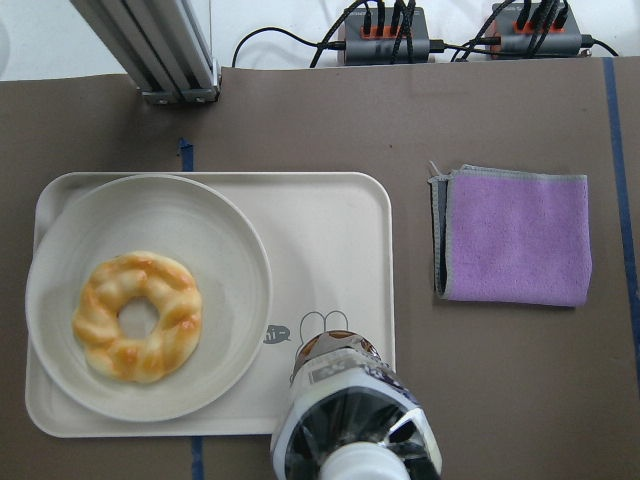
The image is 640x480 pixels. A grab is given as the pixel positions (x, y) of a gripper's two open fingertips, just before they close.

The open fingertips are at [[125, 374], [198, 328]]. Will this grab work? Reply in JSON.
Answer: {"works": false, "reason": "too_narrow"}

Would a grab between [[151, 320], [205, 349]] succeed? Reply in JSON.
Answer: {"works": true}

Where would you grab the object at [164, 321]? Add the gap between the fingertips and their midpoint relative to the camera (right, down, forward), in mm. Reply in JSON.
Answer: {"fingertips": [[140, 319], [213, 277]], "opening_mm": 69, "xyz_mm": [-121, 50, 389]}

